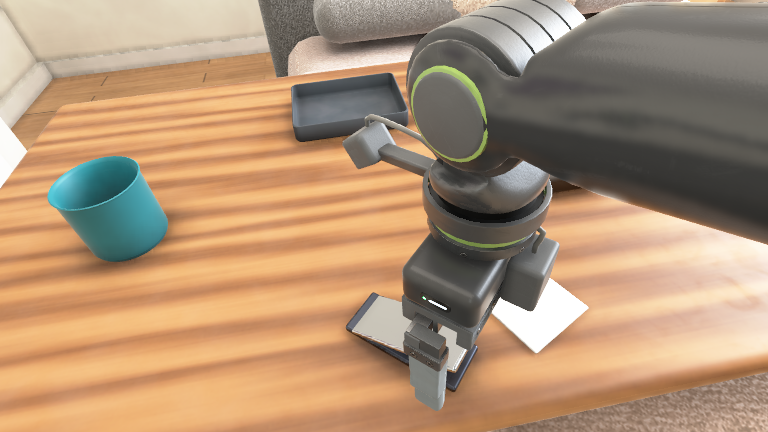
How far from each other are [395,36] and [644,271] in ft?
4.41

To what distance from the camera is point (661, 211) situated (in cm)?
14.0

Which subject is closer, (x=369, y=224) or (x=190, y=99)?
(x=369, y=224)

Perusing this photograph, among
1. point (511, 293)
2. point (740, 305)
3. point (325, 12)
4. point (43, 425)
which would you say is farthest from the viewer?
point (325, 12)

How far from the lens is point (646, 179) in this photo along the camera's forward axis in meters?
0.13

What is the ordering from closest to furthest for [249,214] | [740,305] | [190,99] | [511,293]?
[511,293] < [740,305] < [249,214] < [190,99]

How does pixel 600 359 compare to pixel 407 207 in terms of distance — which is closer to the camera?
pixel 600 359

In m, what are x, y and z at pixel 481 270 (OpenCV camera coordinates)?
(0.052, 0.029, 0.227)

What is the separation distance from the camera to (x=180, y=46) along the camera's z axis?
2710 millimetres

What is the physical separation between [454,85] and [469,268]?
10.4 centimetres

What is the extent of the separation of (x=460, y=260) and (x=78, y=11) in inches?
124.96

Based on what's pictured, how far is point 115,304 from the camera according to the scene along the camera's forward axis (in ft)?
1.49

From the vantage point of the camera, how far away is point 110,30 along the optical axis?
8.512 feet

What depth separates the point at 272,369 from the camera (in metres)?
0.39

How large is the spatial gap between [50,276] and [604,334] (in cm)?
60.3

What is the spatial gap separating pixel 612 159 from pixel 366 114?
59.6cm

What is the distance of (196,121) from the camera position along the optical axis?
71.9 cm

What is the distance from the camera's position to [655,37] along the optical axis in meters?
0.12

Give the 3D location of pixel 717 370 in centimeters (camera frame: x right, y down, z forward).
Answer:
(29.6, 13.7, 37.5)

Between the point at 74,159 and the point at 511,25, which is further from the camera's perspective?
the point at 74,159

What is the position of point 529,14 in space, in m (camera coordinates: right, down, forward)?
(0.057, -0.079, 0.166)

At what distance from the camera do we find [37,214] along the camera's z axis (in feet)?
1.86

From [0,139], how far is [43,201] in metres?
1.29
